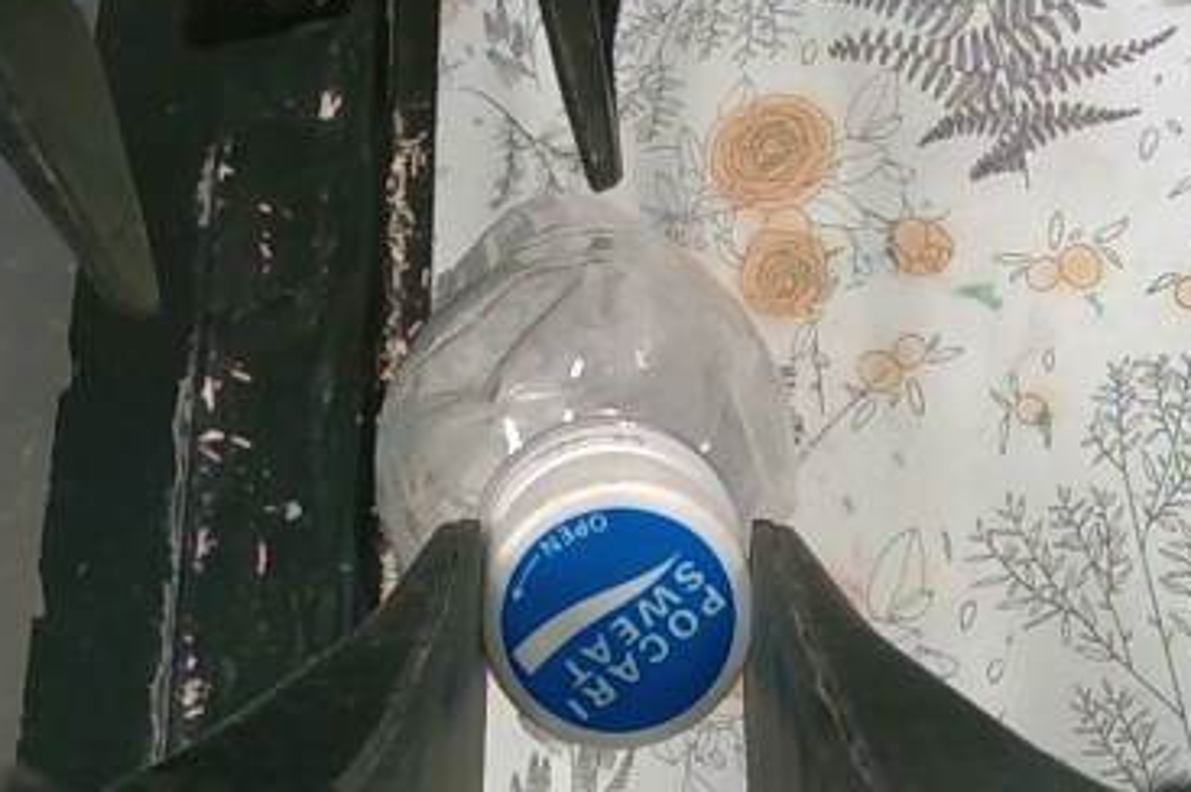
compared to the cap near x=614, y=628, is the bottle farther from or closer to the camera?
1) farther
2) closer
1
Image-space vertical direction needed to move the cap near x=614, y=628 onto the bottle: up or down?
1) up
2) down
1
Does the cap near x=614, y=628 have a width below 6.4 centimetres?
1) No
2) Yes
2
